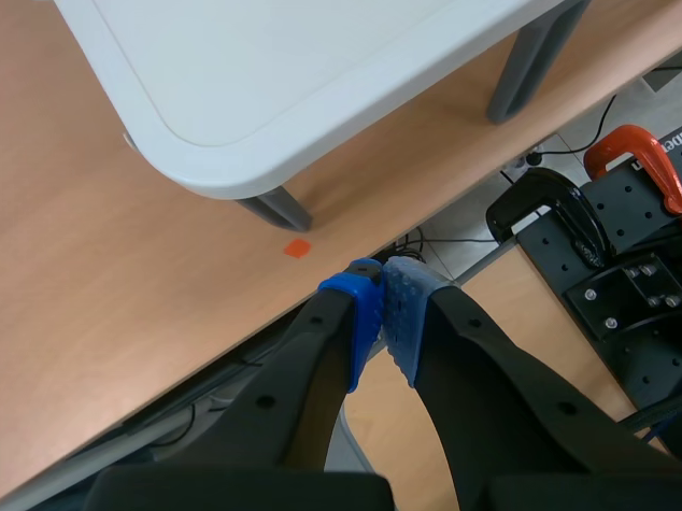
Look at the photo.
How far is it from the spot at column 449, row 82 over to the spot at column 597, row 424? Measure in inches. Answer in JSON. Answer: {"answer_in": 17.7}
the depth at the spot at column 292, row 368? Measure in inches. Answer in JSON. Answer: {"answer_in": 3.0}
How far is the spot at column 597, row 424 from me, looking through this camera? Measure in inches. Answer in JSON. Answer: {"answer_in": 2.5}
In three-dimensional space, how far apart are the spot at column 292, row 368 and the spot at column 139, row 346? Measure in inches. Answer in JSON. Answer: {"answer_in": 18.0}
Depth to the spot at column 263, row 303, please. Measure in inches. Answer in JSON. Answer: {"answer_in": 18.0}
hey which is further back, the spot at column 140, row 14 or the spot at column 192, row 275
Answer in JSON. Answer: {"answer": "spot at column 192, row 275"}
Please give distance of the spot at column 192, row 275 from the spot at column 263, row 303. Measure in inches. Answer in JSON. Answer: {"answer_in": 3.4}
